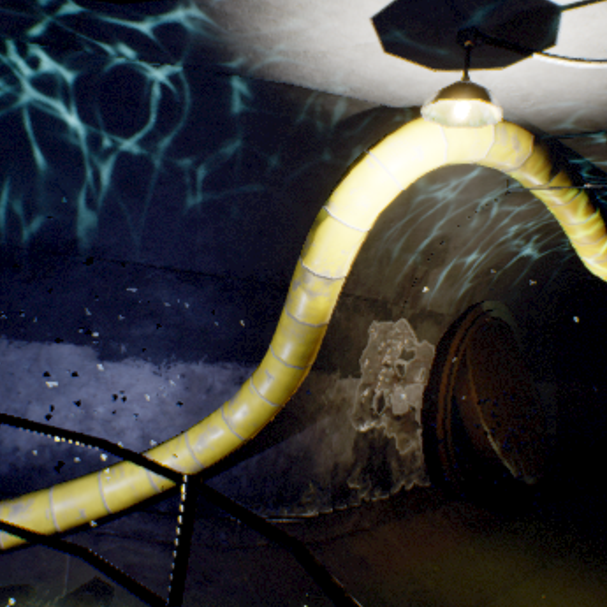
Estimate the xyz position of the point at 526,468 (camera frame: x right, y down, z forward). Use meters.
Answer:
(3.34, 2.44, 8.82)

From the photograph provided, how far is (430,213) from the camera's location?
6.51 m

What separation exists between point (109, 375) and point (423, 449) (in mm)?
4634

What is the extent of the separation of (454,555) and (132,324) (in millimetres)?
5005

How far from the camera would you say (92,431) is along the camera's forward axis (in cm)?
598

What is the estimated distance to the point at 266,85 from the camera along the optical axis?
15.0 ft

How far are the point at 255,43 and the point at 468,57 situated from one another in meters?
1.42

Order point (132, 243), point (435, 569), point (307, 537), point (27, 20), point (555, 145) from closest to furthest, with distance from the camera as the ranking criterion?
1. point (27, 20)
2. point (555, 145)
3. point (132, 243)
4. point (307, 537)
5. point (435, 569)

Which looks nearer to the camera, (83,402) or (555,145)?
(555,145)

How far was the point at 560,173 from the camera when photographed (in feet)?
16.7

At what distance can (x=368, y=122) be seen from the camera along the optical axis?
196 inches

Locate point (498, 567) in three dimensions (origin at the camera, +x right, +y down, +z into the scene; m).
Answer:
(2.45, 3.29, 7.50)

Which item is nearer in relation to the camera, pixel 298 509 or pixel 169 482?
pixel 169 482

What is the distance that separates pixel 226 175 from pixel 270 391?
83.7 inches

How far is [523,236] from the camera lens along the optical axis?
8.06m

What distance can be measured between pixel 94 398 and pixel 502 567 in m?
5.49

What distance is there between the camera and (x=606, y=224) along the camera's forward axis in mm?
6053

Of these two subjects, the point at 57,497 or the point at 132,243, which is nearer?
the point at 57,497

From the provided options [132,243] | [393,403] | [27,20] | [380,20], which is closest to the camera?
[380,20]

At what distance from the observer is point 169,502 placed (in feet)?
19.7

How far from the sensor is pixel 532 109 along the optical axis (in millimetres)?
4290

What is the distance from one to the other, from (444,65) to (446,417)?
5537mm

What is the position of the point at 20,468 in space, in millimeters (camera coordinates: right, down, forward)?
(-2939, 1688, 5880)
